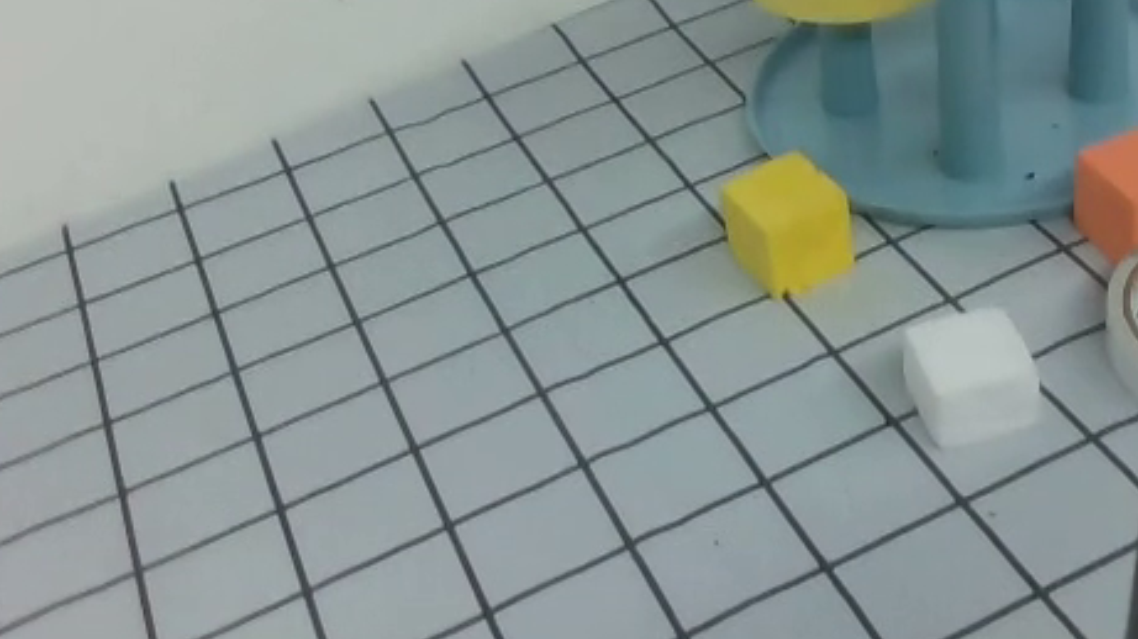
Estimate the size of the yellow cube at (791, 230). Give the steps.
Real span ≈ 4.8 cm
Edge pixels: (763, 166), (815, 284)
Span in the image = √((815 − 763)² + (284 − 166)²) = 129 px
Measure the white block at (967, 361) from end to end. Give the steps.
Real span ≈ 4.1 cm
Edge pixels: (954, 314), (988, 438)
Span in the image = √((988 − 954)² + (438 − 314)²) = 129 px
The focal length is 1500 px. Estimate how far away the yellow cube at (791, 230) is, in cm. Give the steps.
Depth = focal length × real span / span in the image = 1500 × 4.8 / 129 = 55.8 cm
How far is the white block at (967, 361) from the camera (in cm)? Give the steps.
Depth = focal length × real span / span in the image = 1500 × 4.1 / 129 = 47.7 cm
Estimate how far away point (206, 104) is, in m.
0.677
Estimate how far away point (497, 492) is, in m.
0.500
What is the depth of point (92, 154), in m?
0.662
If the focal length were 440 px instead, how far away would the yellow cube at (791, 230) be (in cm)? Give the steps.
Depth = focal length × real span / span in the image = 440 × 4.8 / 129 = 16.4 cm
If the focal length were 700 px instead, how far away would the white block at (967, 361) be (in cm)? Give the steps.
Depth = focal length × real span / span in the image = 700 × 4.1 / 129 = 22.2 cm
